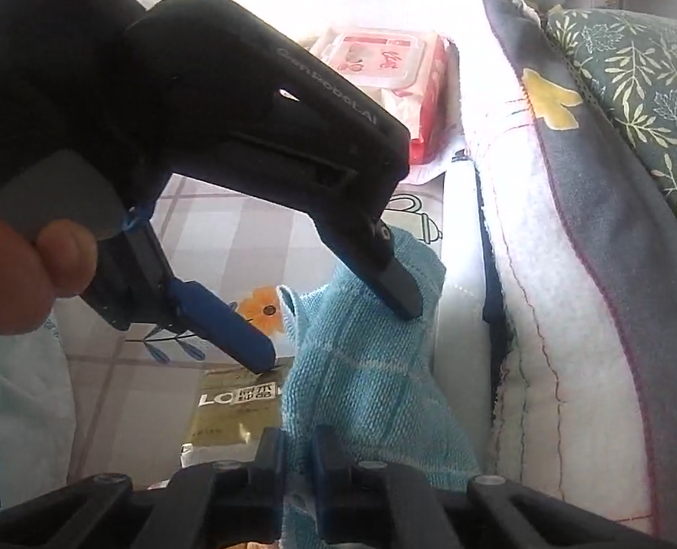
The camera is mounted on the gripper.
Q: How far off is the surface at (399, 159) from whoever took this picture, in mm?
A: Approximately 150 mm.
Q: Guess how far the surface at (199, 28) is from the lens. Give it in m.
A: It's about 0.124 m away.
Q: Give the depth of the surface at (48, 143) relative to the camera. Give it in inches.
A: Close to 5.2 in.
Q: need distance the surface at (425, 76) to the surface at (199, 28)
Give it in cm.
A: It's about 30.6 cm.
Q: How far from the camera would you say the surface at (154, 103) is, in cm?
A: Its depth is about 13.5 cm.
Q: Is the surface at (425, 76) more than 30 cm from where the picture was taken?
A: yes
